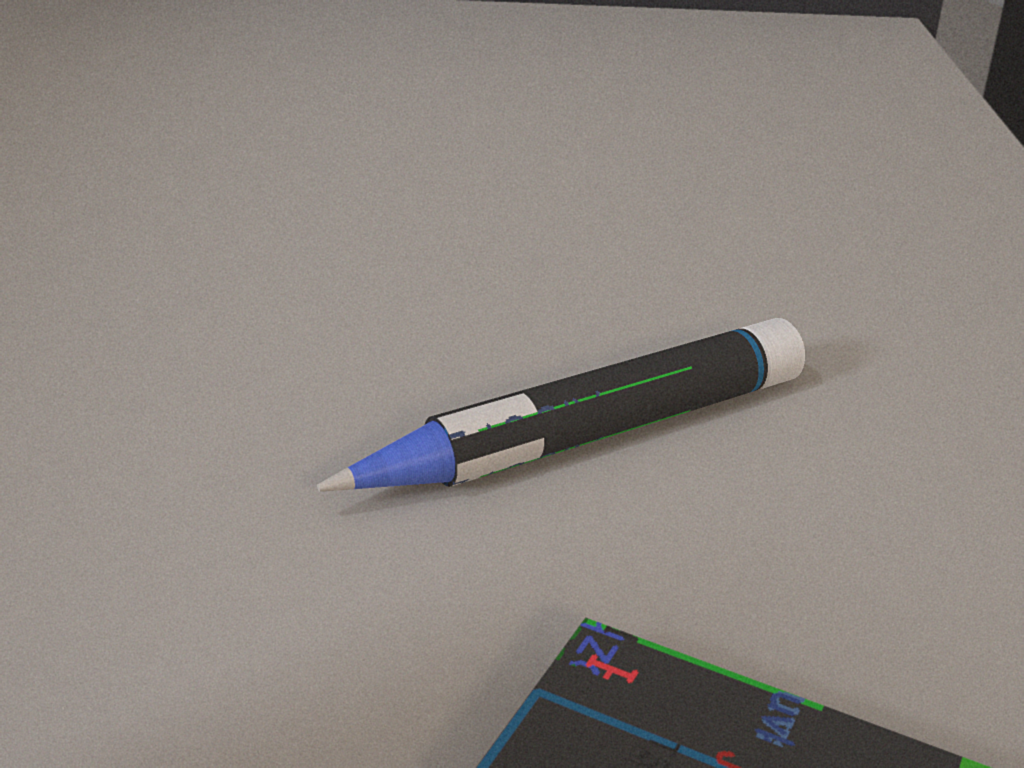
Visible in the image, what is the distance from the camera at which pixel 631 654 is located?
0.833 ft

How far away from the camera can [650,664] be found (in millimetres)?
252

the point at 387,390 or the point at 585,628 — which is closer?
the point at 585,628

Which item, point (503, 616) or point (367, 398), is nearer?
point (503, 616)

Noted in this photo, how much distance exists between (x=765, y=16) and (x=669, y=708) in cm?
54.1

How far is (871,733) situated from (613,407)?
0.12 m

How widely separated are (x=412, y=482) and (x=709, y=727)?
0.340ft

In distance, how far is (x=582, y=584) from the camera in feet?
0.96

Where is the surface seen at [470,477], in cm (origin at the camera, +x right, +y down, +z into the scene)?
(-1.0, 2.3, 31.7)

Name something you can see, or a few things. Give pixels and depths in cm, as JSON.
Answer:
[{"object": "marker", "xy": [581, 409], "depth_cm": 32.7}]

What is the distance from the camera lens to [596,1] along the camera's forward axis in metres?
0.71

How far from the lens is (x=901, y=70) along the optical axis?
2.055 feet

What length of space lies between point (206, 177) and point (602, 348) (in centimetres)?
18.9

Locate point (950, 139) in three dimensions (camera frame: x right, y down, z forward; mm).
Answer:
(185, -103, 546)

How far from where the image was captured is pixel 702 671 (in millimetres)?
250

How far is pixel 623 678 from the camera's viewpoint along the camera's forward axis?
9.77 inches

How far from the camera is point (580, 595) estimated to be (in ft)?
0.94

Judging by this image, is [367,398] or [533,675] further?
[367,398]
